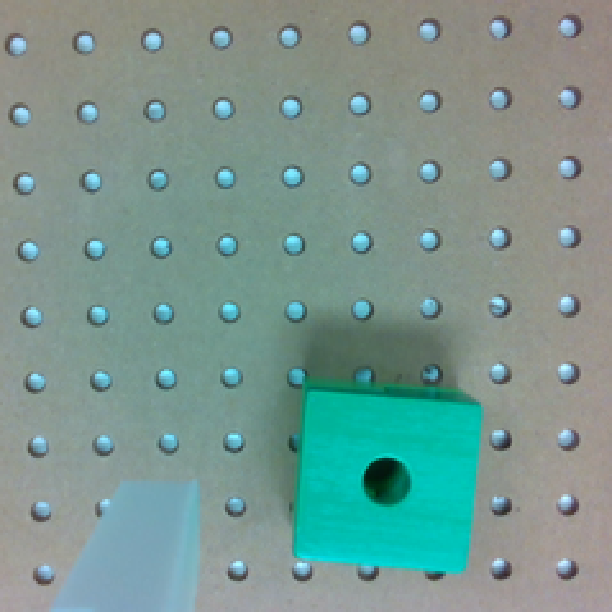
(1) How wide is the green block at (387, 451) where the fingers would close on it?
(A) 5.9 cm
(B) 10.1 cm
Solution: A
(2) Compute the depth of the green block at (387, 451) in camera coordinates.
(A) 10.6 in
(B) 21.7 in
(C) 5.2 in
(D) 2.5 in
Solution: A
